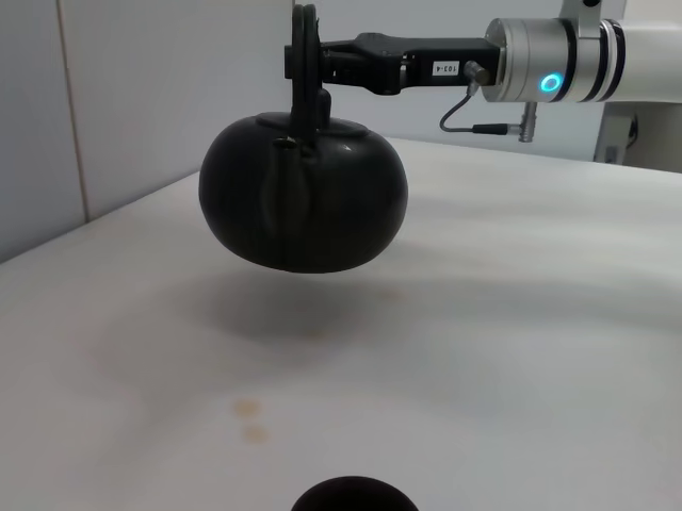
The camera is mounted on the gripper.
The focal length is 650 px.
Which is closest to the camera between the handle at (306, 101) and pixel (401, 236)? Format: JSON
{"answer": "handle at (306, 101)"}
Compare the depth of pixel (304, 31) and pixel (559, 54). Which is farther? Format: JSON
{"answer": "pixel (559, 54)"}
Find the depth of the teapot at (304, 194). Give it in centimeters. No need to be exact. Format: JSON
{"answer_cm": 35}
